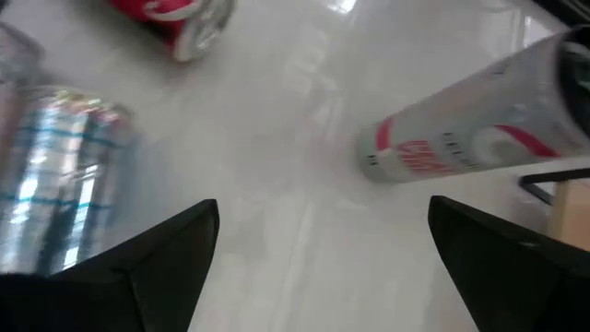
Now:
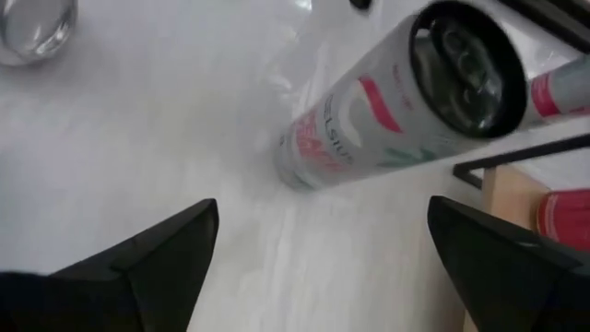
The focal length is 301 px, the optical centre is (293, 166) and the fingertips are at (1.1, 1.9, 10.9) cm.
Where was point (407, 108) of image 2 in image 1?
[554, 128]
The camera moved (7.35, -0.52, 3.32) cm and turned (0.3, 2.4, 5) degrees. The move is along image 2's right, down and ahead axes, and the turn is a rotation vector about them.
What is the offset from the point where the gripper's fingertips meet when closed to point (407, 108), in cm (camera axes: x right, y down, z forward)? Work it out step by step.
Match in image 1: (554, 128)
Lens distortion: small
With the camera's turn undone = (554, 128) rotated by (-0.3, -2.4, -5) degrees = (528, 110)
Shift in x = 528 - 407 = 121 px
Pixels from centre = 528 - 293 = 235 px
Depth = (focal length * move right - pixels from centre * move ahead) / shift = (301 * 7.35 - 235 * 3.32) / 121 = (2212.35 - 780.2) / 121 = 1432.15 / 121 = 11.8 cm
Right of the camera = (x - centre x) * depth / focal length = (407 - 293) * 11.8 / 301 = 4.5 cm
Down from the camera = (y - centre y) * depth / focal length = (108 - 166) * 11.8 / 301 = -2.3 cm
From the fingertips = (right, down, depth) - fingertips = (4.5, -2.3, 11.8) - (1.1, 1.9, 10.9) = (3.4, -4.2, 0.9) cm
Would the fingertips close on that exact spot? no
